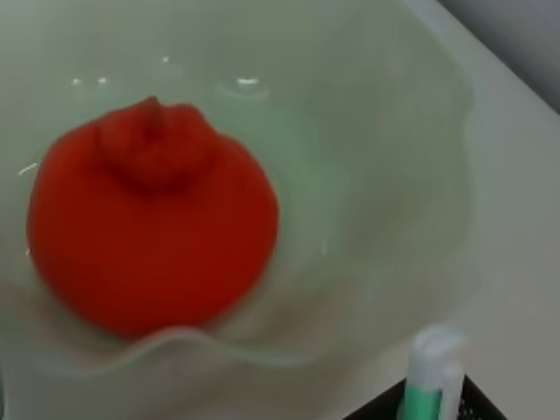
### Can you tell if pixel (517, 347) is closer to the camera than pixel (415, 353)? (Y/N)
N.

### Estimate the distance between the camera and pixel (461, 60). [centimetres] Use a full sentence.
The camera's distance to pixel (461, 60) comes out to 53.3 centimeters.

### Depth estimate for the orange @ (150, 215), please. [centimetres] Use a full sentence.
The estimated depth of the orange @ (150, 215) from the camera is 40.2 centimeters.

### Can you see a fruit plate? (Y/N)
Y.

